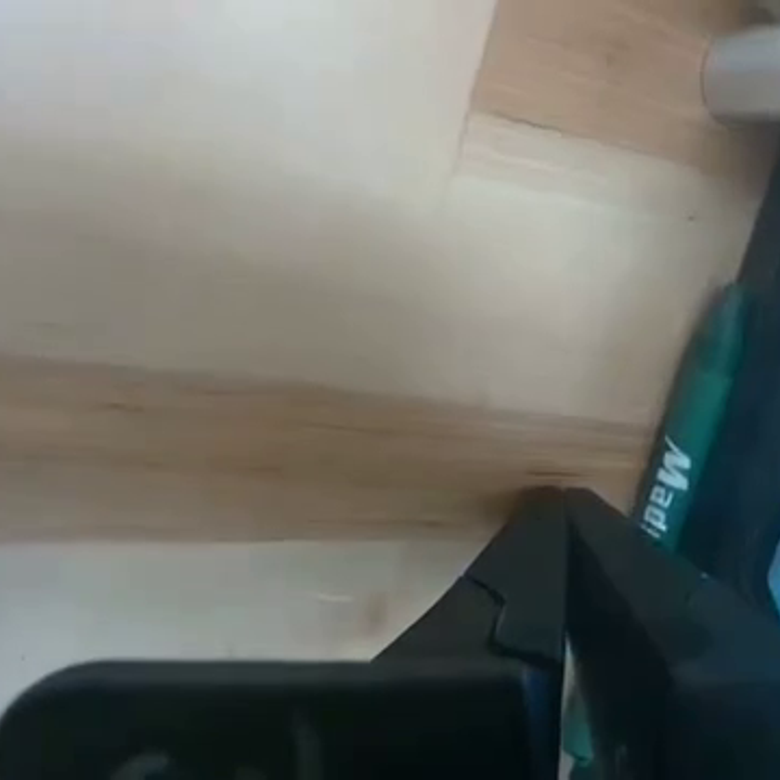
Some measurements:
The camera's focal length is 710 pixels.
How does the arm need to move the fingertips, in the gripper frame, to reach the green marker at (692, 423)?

2.2 cm to the right, then 1.1 cm up, then 1.0 cm forward.

